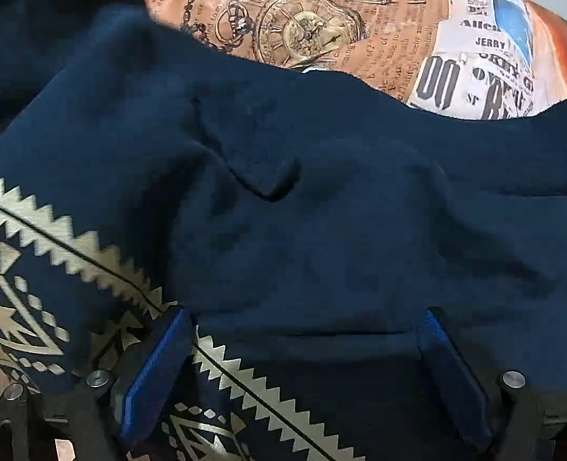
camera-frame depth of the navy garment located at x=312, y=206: 4.5 inches.
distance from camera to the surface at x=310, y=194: 4.5 inches.
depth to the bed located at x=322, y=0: 12.6 inches.
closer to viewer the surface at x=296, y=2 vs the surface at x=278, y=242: The surface at x=278, y=242.
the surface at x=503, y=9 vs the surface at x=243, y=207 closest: The surface at x=243, y=207.
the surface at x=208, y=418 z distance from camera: 3.8 inches.
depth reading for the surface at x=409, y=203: 4.3 inches.
